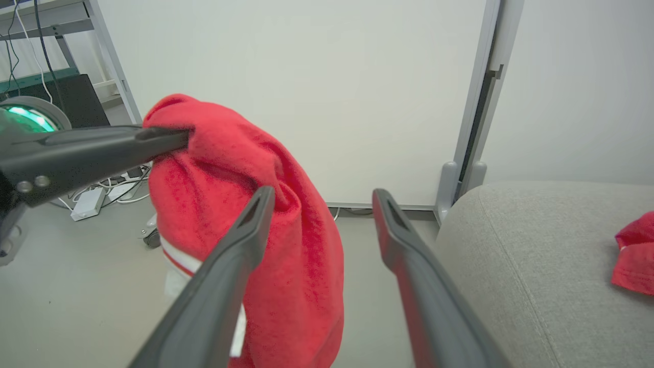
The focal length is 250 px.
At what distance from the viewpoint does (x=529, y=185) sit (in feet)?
1.364

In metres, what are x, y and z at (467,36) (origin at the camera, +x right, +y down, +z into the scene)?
(0.327, -0.336, 0.552)

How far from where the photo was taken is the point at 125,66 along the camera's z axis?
69.8 cm

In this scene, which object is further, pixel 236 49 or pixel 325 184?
pixel 325 184

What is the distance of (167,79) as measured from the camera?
2.308 ft

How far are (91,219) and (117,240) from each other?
0.844 feet

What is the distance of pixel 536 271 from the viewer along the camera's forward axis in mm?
276

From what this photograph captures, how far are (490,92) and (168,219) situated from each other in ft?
2.393

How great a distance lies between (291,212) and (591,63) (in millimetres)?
797

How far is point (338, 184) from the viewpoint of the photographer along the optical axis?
814 millimetres

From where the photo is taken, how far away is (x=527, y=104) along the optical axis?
0.605 metres

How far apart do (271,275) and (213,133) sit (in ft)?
0.253

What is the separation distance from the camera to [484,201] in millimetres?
410

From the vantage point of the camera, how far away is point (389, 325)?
22.60 inches

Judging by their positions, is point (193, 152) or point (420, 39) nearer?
point (193, 152)

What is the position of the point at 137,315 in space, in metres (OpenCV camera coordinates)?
(-0.483, 0.343, 0.625)

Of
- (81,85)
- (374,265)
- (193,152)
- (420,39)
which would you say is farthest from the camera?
(81,85)

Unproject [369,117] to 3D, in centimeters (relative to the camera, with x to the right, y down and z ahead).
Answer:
(12.4, -17.9, 68.4)

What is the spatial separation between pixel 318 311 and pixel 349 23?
2.034 feet

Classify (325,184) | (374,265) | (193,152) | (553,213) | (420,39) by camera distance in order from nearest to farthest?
(193,152), (553,213), (420,39), (374,265), (325,184)

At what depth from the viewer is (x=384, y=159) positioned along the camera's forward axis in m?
0.743

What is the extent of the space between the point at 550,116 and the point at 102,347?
1.235 metres

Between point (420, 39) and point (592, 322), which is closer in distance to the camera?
point (592, 322)
